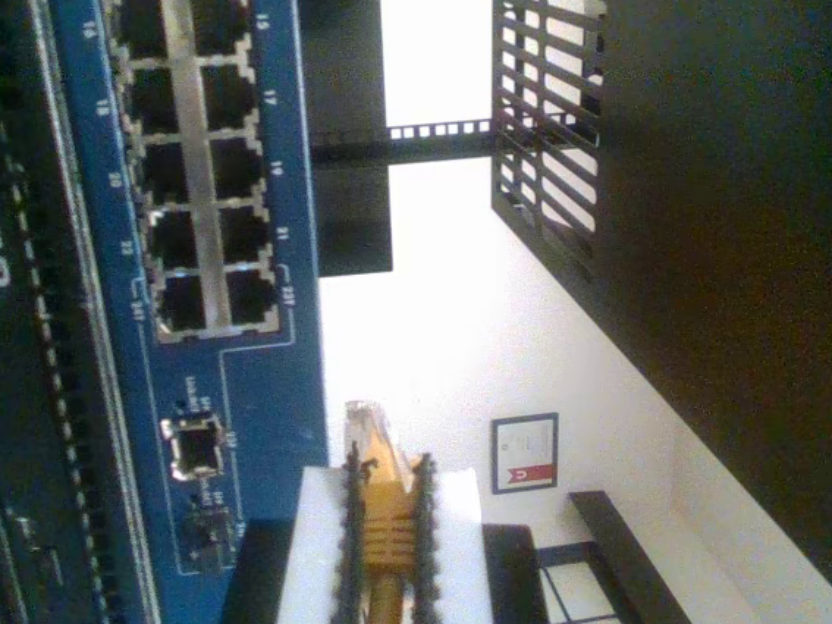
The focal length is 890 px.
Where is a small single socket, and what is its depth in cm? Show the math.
Position in the image: (195, 447)
Edges: (171, 451), (225, 438)
Size in pixels = sqrt((225 - 171)^2 + (451 - 438)^2) = 56 px
Actual size ≈ 1.2 cm
Depth = focal length * actual size / size in pixels = 890 * 1.2 / 56 = 19.1 cm
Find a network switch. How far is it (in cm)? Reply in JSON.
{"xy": [248, 416], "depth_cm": 20.0}
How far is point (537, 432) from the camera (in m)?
4.33
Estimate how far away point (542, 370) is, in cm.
410.7
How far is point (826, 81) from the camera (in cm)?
25.7
